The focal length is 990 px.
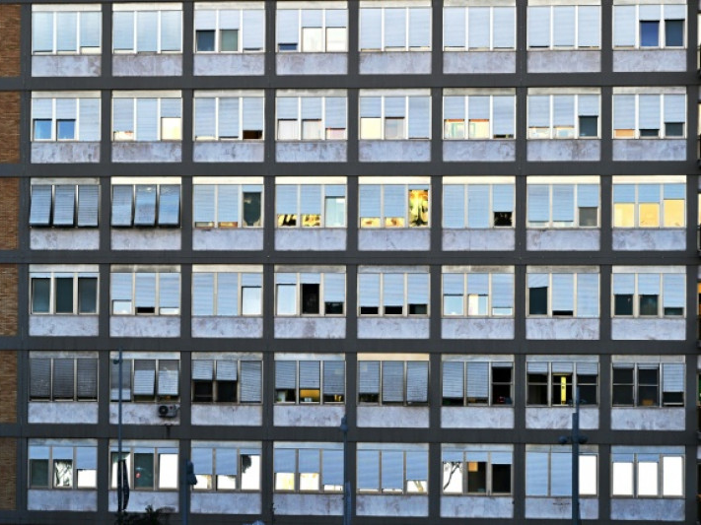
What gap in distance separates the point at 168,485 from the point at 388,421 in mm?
8481

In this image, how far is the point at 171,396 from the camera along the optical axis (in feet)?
119

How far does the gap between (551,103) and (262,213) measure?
11218mm

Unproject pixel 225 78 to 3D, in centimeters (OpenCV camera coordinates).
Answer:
(-462, -680, 3628)

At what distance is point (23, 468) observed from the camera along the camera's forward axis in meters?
36.3

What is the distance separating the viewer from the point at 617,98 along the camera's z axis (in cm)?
3575

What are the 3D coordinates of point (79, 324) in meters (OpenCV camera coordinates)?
(-10.06, 2.31, 36.44)

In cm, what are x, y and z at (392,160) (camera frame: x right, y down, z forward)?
(155, -374, 3600)

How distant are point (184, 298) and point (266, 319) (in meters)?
3.12

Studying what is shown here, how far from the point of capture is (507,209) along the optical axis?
35.8 meters

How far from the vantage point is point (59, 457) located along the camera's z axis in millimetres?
36306

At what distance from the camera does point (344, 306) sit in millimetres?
36063

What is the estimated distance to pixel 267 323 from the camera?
36082mm

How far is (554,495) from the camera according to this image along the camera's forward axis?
35493 millimetres

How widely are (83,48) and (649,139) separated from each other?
2106cm

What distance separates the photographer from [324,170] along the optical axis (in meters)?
36.1

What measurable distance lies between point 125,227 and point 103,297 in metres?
2.76

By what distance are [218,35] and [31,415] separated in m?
15.7
